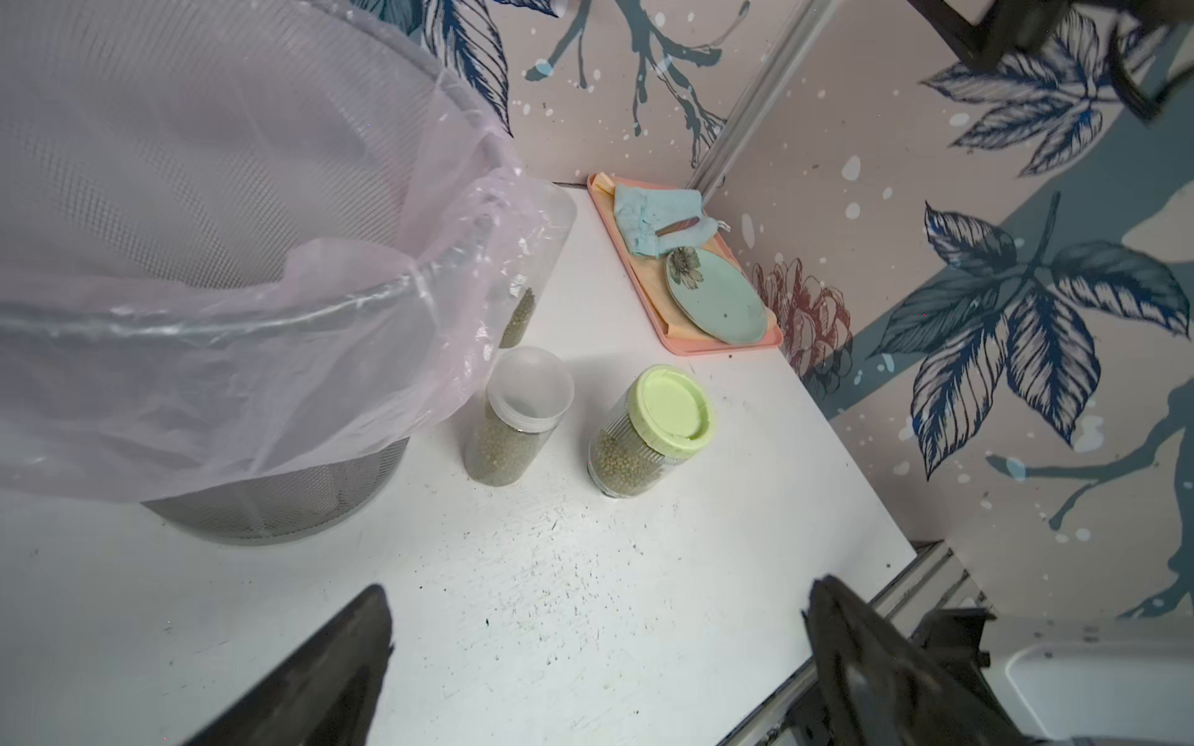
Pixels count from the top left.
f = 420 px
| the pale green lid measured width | 7.6 centimetres |
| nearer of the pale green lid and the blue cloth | The pale green lid |
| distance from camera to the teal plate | 72.0 centimetres |
